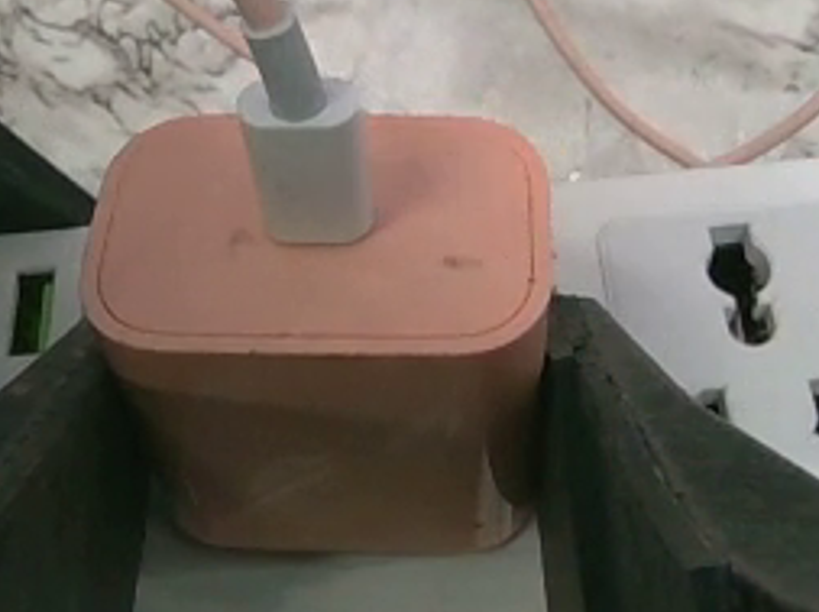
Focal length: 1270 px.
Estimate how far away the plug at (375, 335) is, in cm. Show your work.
Real span ~ 3.9 cm
Endpoints: (98, 335), (545, 335)
Apparent span = 545 - 98 = 447 px
Distance from the camera = focal length * real span / apparent span = 1270 * 3.9 / 447 = 11.1 cm
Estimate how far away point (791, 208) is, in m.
0.16
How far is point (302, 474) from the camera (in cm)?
12.5
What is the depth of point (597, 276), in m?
0.16
